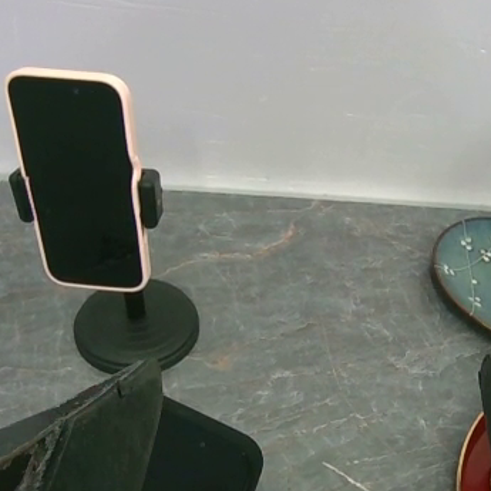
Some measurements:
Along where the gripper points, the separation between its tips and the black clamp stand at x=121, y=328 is 223 mm.
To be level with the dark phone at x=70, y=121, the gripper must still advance 222 mm.
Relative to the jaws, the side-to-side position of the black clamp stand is 184 mm left.
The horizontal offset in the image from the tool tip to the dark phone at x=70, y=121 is 156 mm left.
